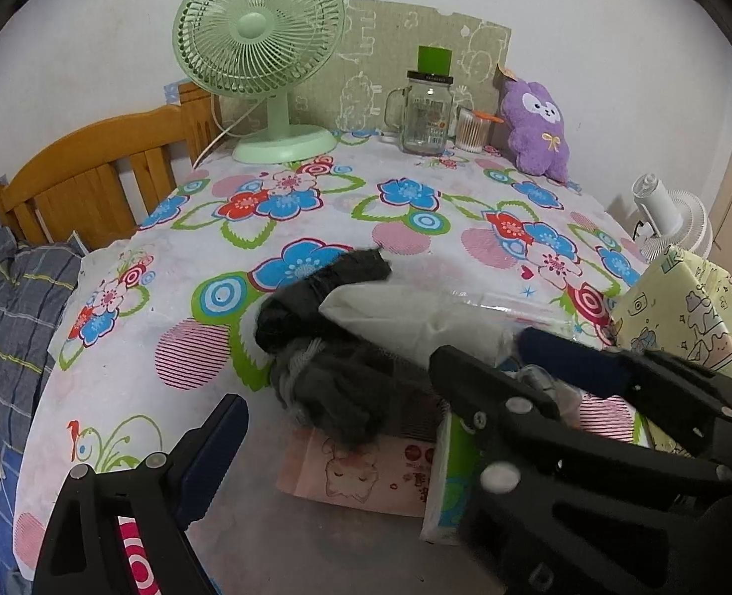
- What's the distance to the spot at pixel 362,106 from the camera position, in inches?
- Roughly 20.0 in
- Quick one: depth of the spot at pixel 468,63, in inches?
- Roughly 17.3 in
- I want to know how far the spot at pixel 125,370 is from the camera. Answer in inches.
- Roughly 6.3 in
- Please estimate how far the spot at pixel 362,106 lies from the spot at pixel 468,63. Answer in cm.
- Roughly 23.1 cm
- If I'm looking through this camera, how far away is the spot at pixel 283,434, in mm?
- Roughly 145 mm
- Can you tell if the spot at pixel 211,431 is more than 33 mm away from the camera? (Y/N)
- Y
